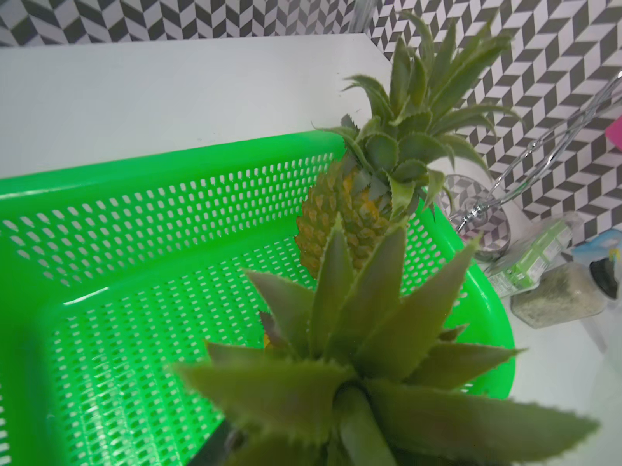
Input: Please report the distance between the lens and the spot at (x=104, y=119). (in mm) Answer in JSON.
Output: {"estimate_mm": 329}
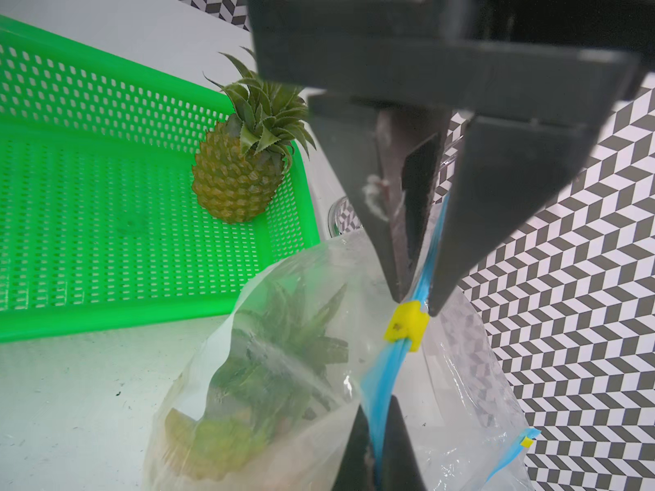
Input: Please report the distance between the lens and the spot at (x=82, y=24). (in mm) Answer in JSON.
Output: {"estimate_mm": 431}
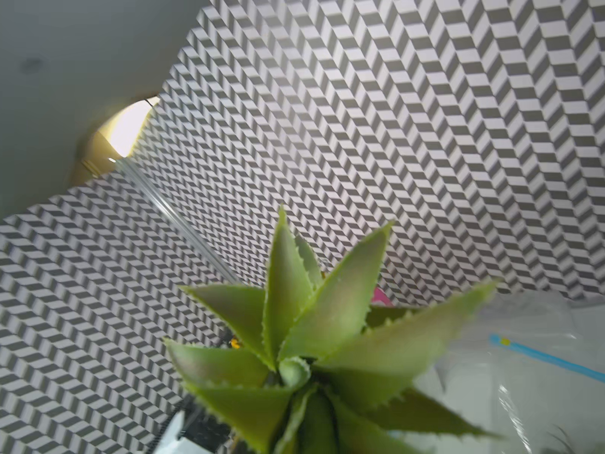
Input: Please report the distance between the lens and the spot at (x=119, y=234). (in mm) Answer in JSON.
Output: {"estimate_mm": 791}
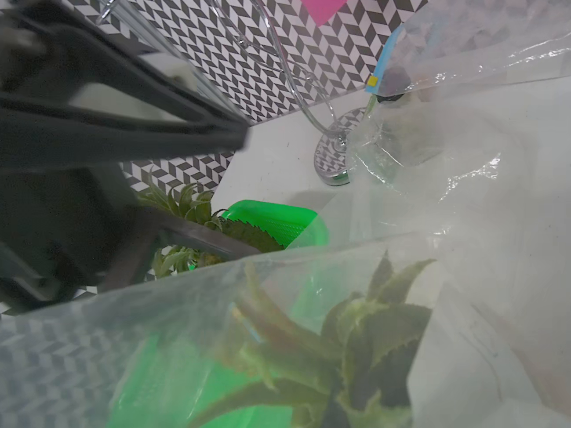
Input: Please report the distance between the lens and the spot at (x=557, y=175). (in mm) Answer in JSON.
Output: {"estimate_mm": 245}
